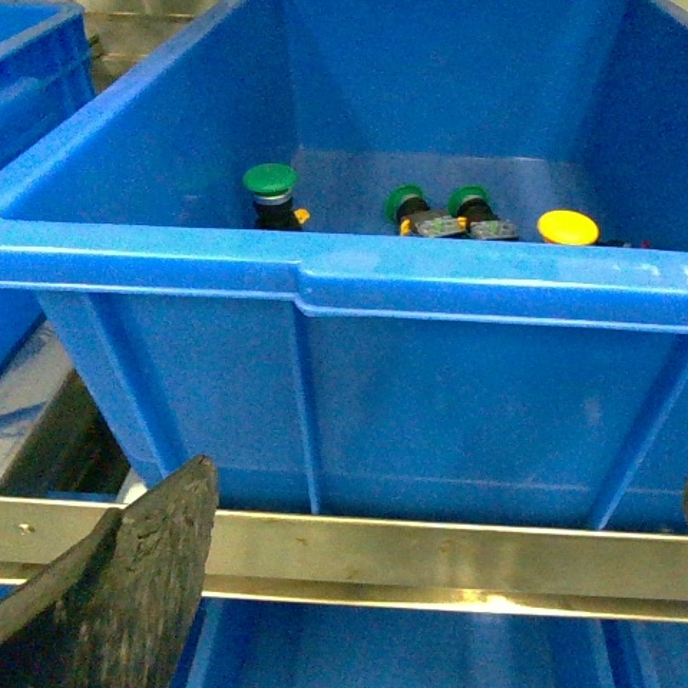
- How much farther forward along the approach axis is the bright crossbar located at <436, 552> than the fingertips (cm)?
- 10.4 cm
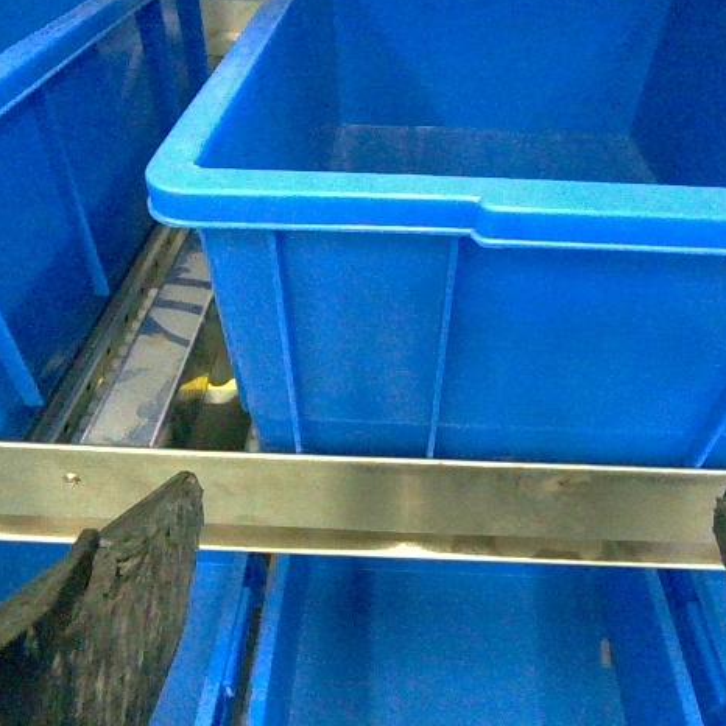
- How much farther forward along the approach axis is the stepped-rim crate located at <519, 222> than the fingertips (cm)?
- 11.5 cm
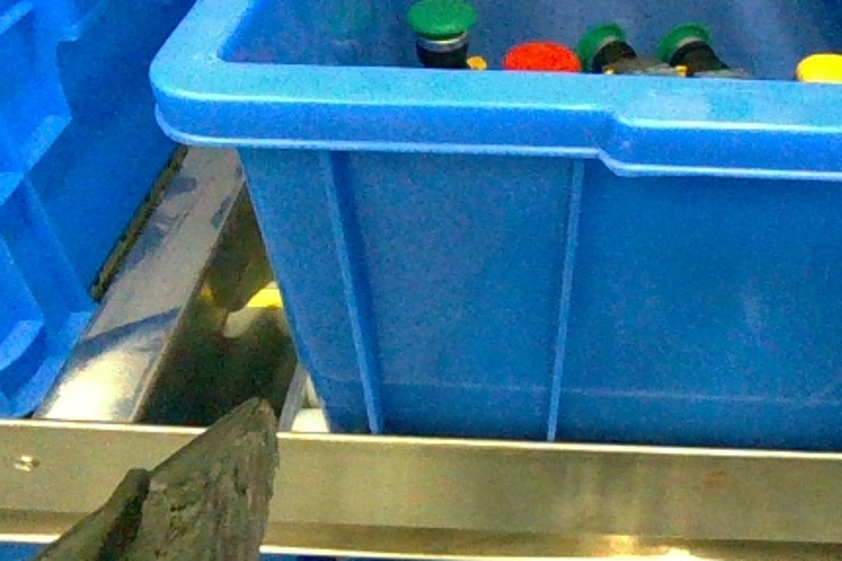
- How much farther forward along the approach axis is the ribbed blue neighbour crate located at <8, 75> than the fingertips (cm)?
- 20.5 cm
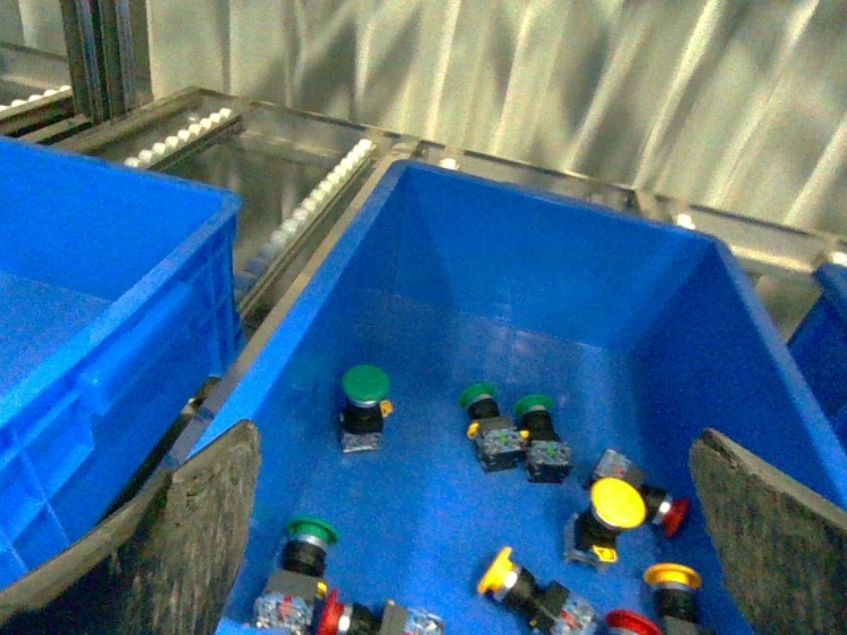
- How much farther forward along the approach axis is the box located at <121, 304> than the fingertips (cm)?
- 21.1 cm
